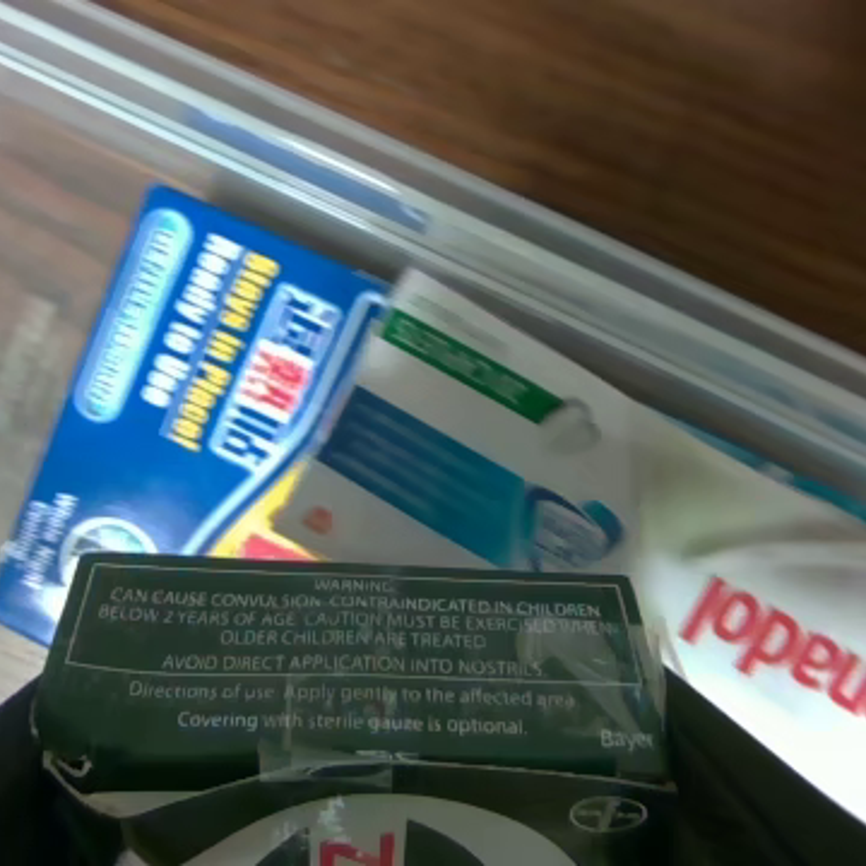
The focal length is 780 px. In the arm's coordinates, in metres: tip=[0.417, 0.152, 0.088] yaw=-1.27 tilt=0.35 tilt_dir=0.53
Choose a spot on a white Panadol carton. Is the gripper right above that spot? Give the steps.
White Panadol carton: at (828, 662)
Spot straight below the gripper: (361, 716)
Gap right in the picture ≈ 0.071 m
Gap up in the picture ≈ -0.003 m
Picture right, in the arm's axes = (cos(yaw), sin(yaw)) = (cos(-1.27), sin(-1.27)) = (0.296, -0.955)
Picture up, in the arm's axes = (-sin(yaw), cos(yaw)) = (0.955, 0.296)
Move = gap right * picture right + gap up * picture up = 0.071 * (0.296, -0.955) + (-0.003) * (0.955, 0.296) = (0.018, -0.069) m
New position = tip + move = (0.417, 0.152) + (0.018, -0.069) = (0.435, 0.083) m
Length of the move = sqrt(0.018^2 + (-0.069)^2) = 0.071 m
Lined up (within 0.02 m)? 0.071 >= 0.02, so no
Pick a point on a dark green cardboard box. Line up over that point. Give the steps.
Dark green cardboard box: at (359, 650)
Spot straight below the gripper: (361, 716)
Gap right in the picture ≈ 0.001 m
Gap up in the picture ≈ 0.014 m
Picture right, in the arm's axes = (cos(yaw), sin(yaw)) = (cos(-1.27), sin(-1.27)) = (0.296, -0.955)
Picture up, in the arm's axes = (-sin(yaw), cos(yaw)) = (0.955, 0.296)
Move = gap right * picture right + gap up * picture up = 0.001 * (0.296, -0.955) + 0.014 * (0.955, 0.296) = (0.014, 0.003) m
New position = tip + move = (0.417, 0.152) + (0.014, 0.003) = (0.431, 0.155) m
Length of the move = sqrt(0.014^2 + 0.003^2) = 0.014 m
Lined up already (within 0.02 m)? 0.014 < 0.02, so yes
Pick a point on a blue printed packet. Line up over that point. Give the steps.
Blue printed packet: at (167, 395)
Spot straight below the gripper: (361, 716)
Gap right in the picture ≈ -0.043 m
Gap up in the picture ≈ 0.035 m
Picture right, in the arm's axes = (cos(yaw), sin(yaw)) = (cos(-1.27), sin(-1.27)) = (0.296, -0.955)
Picture up, in the arm's axes = (-sin(yaw), cos(yaw)) = (0.955, 0.296)
Move = gap right * picture right + gap up * picture up = -0.043 * (0.296, -0.955) + 0.035 * (0.955, 0.296) = (0.021, 0.051) m
New position = tip + move = (0.417, 0.152) + (0.021, 0.051) = (0.438, 0.203) m
Length of the move = sqrt(0.021^2 + 0.051^2) = 0.055 m
Lined up already (within 0.02 m)? 0.055 >= 0.02, so no
